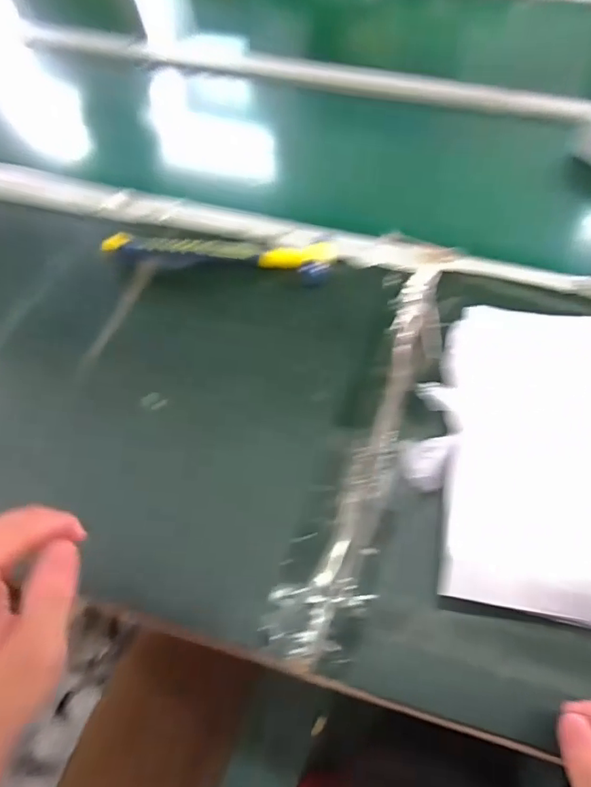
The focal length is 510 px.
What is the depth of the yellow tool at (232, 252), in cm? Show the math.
Edges: (101, 250), (336, 262)
Real size across the view: about 25.6 cm
Size in the image = sqrt((336 - 101)^2 + (262 - 250)^2) = 235 px
Depth = focal length * real size / size in the image = 510 * 25.6 / 235 = 55.6 cm
